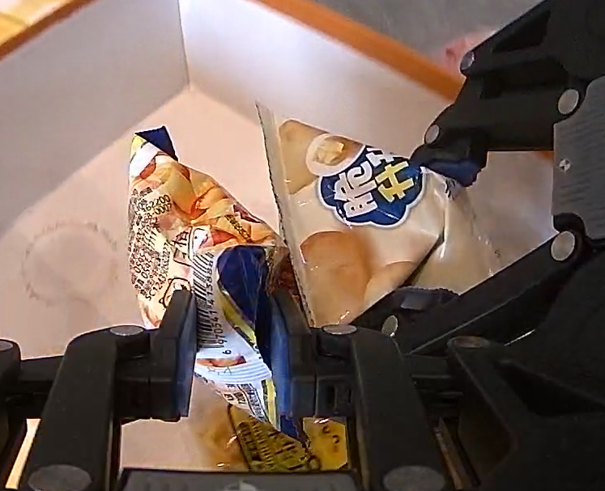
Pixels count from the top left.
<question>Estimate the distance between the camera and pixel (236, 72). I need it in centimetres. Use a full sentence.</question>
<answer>By my estimate, pixel (236, 72) is 34.0 centimeters from the camera.</answer>
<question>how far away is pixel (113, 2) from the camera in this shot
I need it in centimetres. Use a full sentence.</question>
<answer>The scene depth at pixel (113, 2) is 28.5 centimeters.</answer>
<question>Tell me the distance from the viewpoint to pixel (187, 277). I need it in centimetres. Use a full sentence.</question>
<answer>The distance from the camera to pixel (187, 277) is 13.8 centimeters.</answer>
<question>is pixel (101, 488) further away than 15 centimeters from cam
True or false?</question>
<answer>false</answer>
